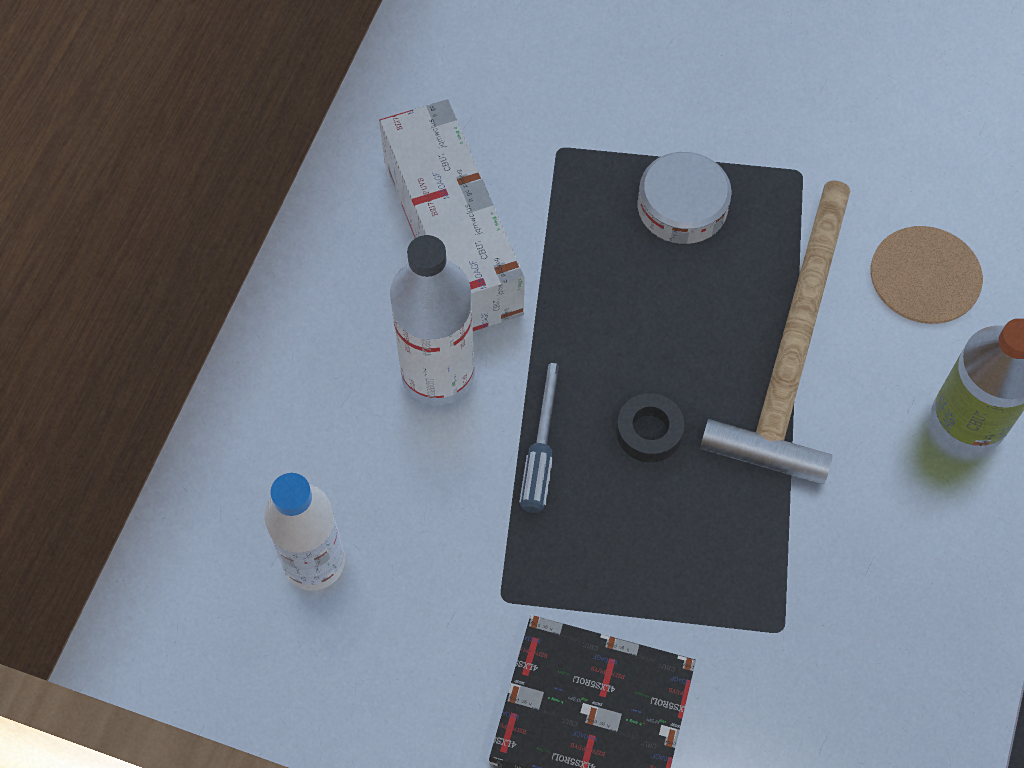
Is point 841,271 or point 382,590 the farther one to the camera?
point 841,271

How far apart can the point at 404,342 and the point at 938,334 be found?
490 millimetres

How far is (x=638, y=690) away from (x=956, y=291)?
0.486 meters

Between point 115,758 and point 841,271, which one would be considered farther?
point 841,271

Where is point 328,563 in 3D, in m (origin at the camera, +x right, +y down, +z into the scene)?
(-0.149, 0.145, 1.246)

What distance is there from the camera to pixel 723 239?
143.7 cm

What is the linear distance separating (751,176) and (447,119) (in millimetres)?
297

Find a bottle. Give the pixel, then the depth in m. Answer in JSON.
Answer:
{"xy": [433, 324], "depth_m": 1.229}

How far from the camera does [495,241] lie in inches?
53.27

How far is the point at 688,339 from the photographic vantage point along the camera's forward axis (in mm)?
1390

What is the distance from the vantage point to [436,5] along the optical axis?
1560 mm

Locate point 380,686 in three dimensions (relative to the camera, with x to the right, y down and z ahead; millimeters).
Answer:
(-107, 246, 1248)

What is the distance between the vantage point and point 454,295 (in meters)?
1.224

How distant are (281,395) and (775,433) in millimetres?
434

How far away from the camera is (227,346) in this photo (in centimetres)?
138.6

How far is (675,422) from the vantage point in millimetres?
1332

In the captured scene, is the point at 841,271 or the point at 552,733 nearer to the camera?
the point at 552,733

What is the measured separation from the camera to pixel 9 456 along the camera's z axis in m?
1.419
